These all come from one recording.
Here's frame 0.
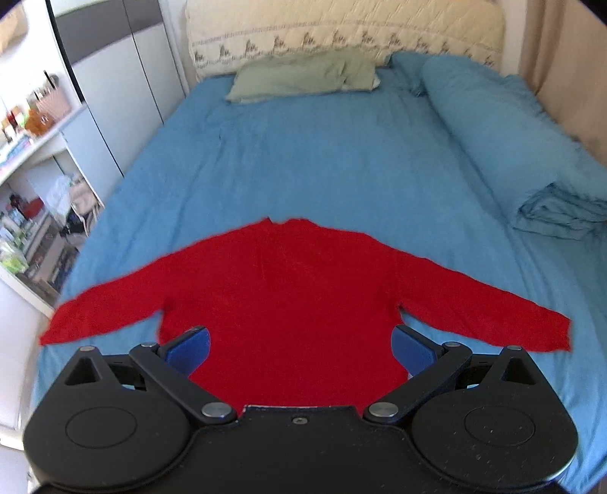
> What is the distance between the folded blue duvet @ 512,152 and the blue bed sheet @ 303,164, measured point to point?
56.1 cm
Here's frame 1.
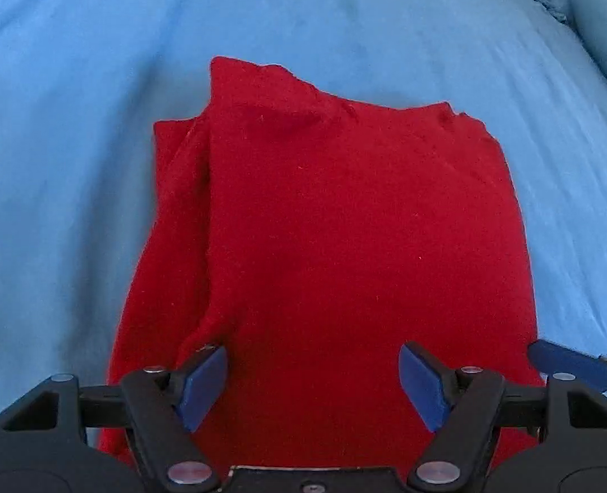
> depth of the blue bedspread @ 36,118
18.6 cm
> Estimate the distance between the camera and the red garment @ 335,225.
18.7 cm
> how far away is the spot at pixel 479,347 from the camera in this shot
18.1 cm
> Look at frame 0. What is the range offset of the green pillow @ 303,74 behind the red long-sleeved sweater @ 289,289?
49.8 cm
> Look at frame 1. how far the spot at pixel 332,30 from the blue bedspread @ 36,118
25.9 cm
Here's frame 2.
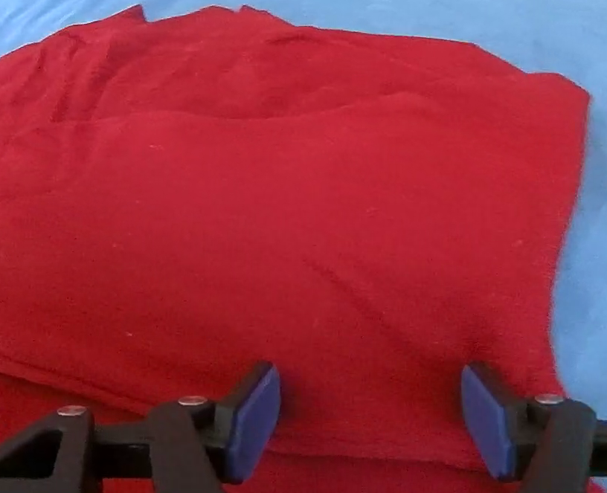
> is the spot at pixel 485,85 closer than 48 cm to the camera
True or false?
True
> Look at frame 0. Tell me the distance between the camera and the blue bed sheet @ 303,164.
71.9 cm
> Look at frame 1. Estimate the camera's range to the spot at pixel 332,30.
33.7 cm
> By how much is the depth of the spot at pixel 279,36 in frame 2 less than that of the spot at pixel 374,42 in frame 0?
83.8 cm
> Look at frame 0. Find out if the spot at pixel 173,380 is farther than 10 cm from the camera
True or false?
False
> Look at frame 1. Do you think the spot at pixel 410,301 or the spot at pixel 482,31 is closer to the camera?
The spot at pixel 410,301
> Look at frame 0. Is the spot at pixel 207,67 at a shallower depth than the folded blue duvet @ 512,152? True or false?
False
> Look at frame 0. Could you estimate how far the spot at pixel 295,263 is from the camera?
51.1 cm
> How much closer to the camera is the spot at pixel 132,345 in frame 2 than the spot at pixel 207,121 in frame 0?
73.4 cm
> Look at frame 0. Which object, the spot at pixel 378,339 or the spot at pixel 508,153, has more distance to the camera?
The spot at pixel 508,153
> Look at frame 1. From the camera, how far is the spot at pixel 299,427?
14.9 cm
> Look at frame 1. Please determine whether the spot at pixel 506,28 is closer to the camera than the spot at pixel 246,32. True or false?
False
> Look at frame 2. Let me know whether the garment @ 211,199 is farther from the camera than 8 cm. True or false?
True
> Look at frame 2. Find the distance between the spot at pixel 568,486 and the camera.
6.5 cm
